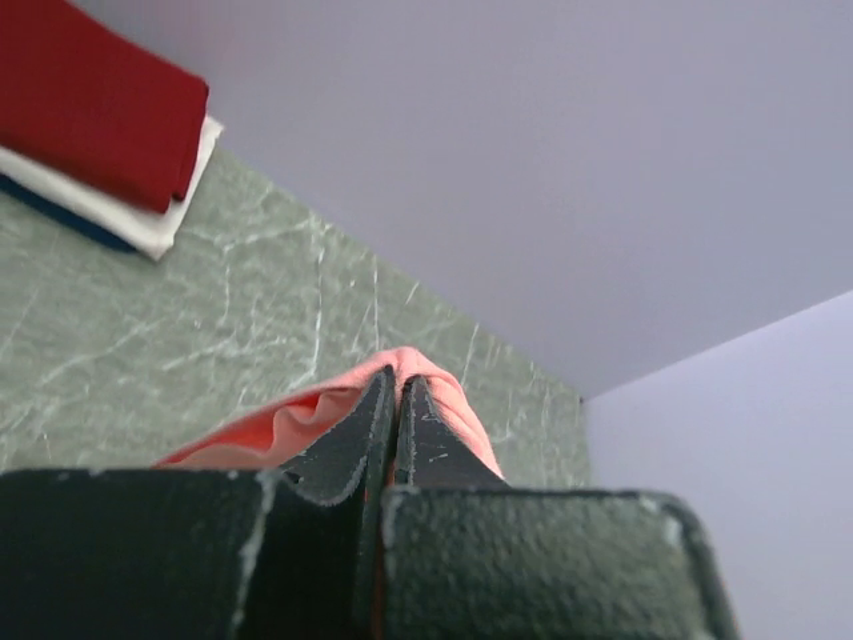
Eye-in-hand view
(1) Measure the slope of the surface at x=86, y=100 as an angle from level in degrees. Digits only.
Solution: 5
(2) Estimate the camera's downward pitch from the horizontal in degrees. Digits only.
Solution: 35
